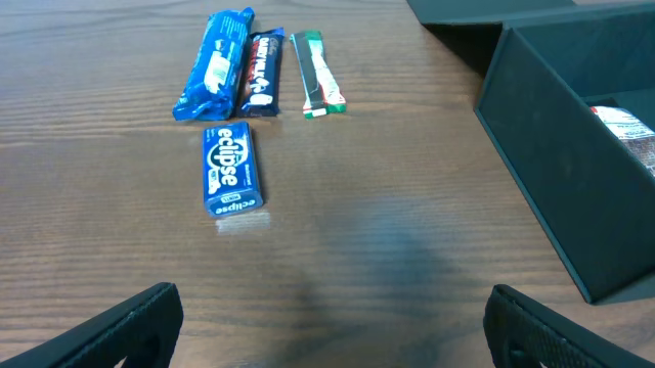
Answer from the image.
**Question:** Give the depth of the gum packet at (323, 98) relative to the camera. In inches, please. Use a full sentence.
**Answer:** The camera sees the gum packet at (323, 98) at a depth of 12.0 in.

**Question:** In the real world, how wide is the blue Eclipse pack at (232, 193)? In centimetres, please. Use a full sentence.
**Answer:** Measured across, the blue Eclipse pack at (232, 193) comes to 3.7 cm.

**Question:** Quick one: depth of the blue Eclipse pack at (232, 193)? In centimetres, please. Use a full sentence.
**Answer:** Relative to the camera, the blue Eclipse pack at (232, 193) sits at a depth of 23.4 cm.

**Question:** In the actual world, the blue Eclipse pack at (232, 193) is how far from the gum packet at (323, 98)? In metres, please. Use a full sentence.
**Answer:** The gum packet at (323, 98) lies at a distance from the blue Eclipse pack at (232, 193) of about 0.127 m.

